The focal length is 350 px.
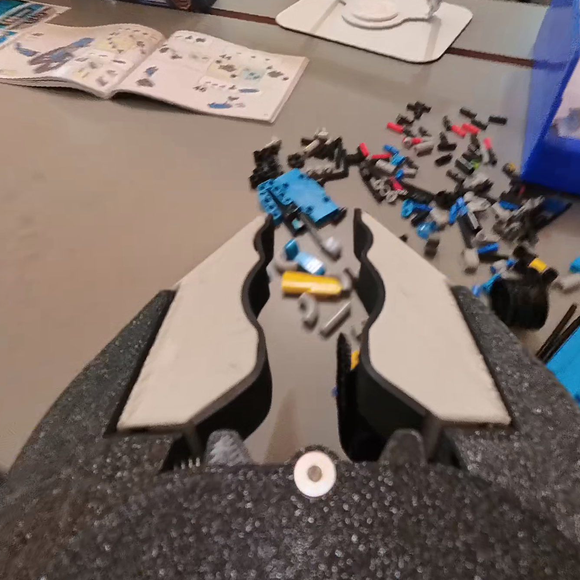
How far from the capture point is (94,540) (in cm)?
5.1

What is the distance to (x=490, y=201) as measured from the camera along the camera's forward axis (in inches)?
9.92

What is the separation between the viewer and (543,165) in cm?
22.8

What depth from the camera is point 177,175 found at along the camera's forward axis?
296 mm

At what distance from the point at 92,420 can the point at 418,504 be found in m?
0.056

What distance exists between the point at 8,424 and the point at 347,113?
34.0cm

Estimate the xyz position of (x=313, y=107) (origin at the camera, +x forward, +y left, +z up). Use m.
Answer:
(0.331, -0.025, 0.187)

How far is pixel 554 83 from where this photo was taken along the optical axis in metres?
0.213

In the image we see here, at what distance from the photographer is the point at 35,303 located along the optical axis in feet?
0.807

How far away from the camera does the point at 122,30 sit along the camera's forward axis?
0.399 meters

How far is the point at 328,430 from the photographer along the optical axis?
0.631 feet

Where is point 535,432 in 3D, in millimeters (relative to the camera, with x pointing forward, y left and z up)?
(60, -43, -24)

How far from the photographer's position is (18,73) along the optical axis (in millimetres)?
385

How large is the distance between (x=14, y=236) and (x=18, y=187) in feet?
0.185

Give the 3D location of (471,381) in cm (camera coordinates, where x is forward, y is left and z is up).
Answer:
(6.9, -3.6, -1.7)

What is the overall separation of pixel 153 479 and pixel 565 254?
0.916 feet
